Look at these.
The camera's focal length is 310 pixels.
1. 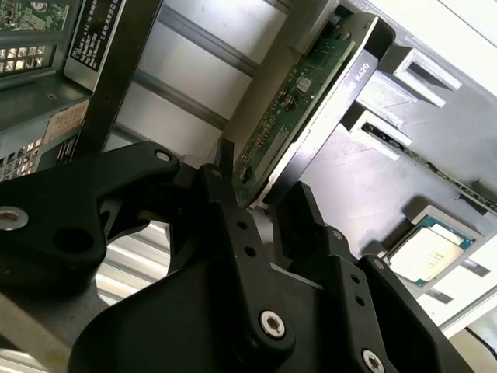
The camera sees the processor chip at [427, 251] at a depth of 222 mm.
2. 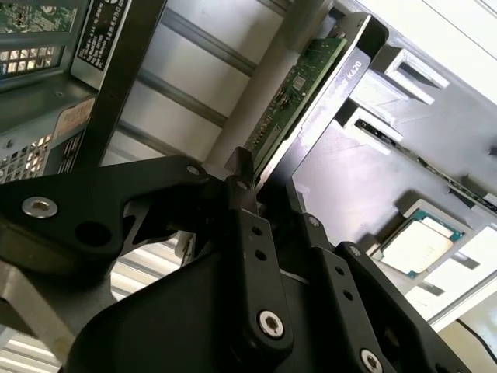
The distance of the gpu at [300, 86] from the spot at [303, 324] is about 101 mm.
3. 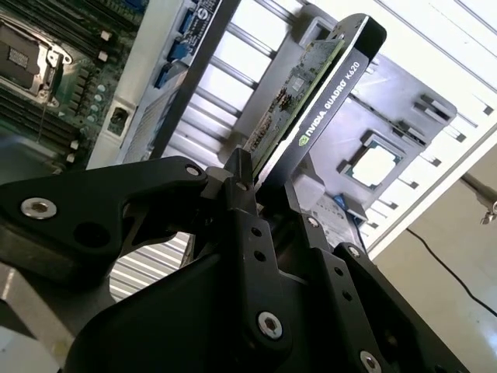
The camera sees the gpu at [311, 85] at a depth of 124 mm.
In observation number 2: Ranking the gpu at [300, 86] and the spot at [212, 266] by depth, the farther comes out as the gpu at [300, 86].
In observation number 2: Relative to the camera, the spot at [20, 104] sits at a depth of 132 mm.
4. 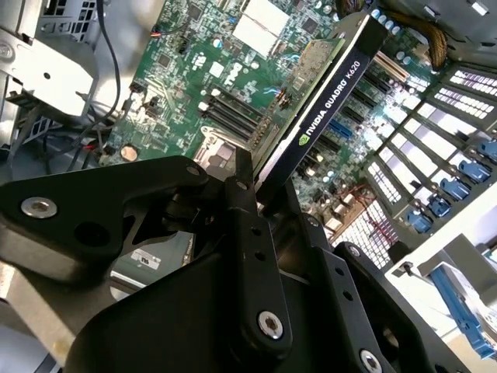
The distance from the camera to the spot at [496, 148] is 238 mm.
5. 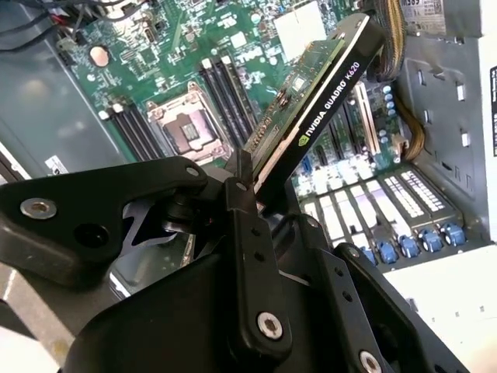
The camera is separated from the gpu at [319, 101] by 120 mm.
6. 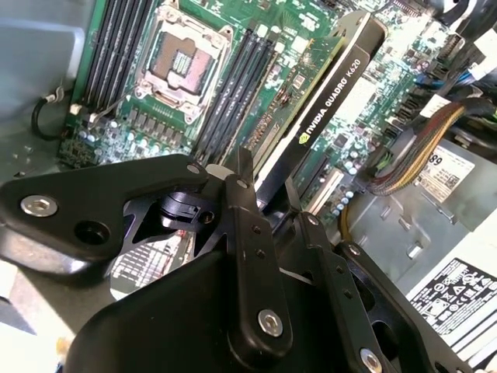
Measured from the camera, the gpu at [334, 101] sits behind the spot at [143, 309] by 59 mm.
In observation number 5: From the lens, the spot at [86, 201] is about 72 mm away.
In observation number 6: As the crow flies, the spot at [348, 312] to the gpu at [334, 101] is 78 mm.
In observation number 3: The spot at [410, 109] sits 356 mm from the camera.
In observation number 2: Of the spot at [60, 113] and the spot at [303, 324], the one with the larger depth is the spot at [60, 113].
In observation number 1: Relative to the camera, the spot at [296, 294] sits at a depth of 84 mm.
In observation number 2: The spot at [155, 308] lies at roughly 61 mm from the camera.
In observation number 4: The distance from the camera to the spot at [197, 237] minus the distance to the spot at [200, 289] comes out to 38 mm.
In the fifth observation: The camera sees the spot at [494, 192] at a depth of 232 mm.
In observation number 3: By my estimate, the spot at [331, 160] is 391 mm from the camera.
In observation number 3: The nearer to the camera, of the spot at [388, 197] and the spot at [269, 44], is the spot at [269, 44].
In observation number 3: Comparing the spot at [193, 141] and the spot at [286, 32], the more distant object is the spot at [193, 141].
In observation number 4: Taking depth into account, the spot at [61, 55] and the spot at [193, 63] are 125 mm apart.
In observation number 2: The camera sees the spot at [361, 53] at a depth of 117 mm.
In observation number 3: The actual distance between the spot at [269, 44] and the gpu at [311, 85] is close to 241 mm.
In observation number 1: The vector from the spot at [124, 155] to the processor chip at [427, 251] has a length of 219 mm.
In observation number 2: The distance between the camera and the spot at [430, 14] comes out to 177 mm.
